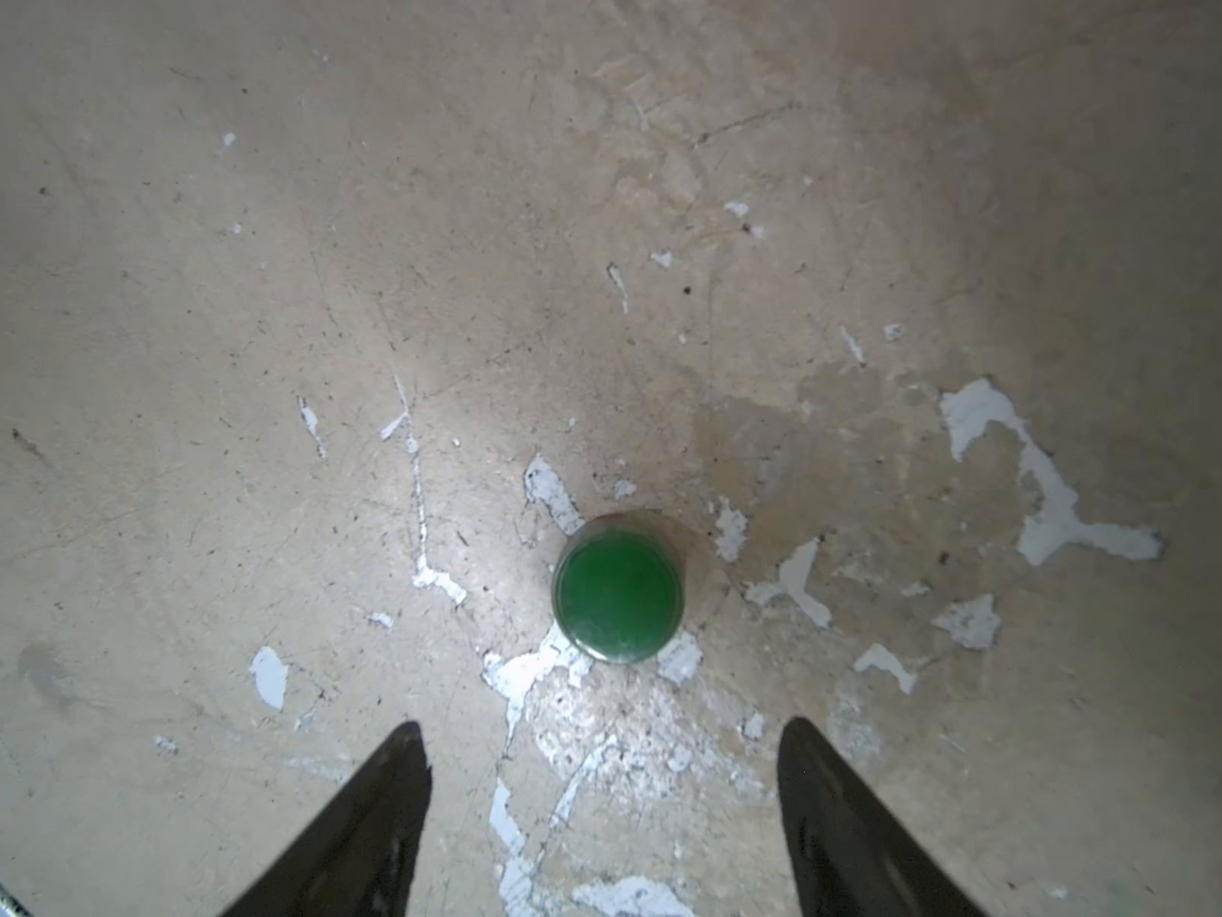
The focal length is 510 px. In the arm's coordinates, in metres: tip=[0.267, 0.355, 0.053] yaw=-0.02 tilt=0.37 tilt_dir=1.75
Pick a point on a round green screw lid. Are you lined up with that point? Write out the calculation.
Round green screw lid: at (620, 587)
Going straight down, the gripper lands at: (613, 664)
Error right in the image: about 0.002 m
Error up in the image: about 0.018 m
Image right, in the arm's axes = (cos(yaw), sin(yaw)) = (cos(-0.02), sin(-0.02)) = (1.000, -0.020)
Image up, in the arm's axes = (-sin(yaw), cos(yaw)) = (0.020, 1.000)
Move = error right * image right + error up * image up = 0.002 * (1.000, -0.020) + 0.018 * (0.020, 1.000) = (0.002, 0.018) m
Target = tip + move = (0.267, 0.355) + (0.002, 0.018) = (0.269, 0.373) m
Distance to move = sqrt(0.002^2 + 0.018^2) = 0.018 m
Lined up (within 0.02 m)? 0.018 < 0.02, so yes
